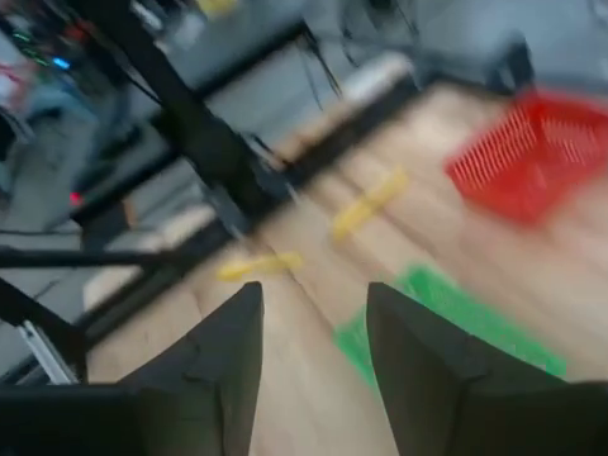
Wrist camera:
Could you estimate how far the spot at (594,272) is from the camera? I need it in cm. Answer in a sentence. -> The range from the camera to the spot at (594,272) is 38.4 centimeters.
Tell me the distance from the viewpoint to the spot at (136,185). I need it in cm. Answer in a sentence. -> The distance between the lens and the spot at (136,185) is 90.7 centimeters.
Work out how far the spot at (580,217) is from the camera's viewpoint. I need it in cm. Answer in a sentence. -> The camera sees the spot at (580,217) at a depth of 42.8 centimeters.
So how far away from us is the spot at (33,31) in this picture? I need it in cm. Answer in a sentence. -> The z-distance from the camera to the spot at (33,31) is 359.2 centimeters.
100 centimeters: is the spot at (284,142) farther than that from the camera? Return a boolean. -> False
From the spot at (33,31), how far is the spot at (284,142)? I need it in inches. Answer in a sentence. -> The distance from the spot at (33,31) to the spot at (284,142) is 160.7 inches.
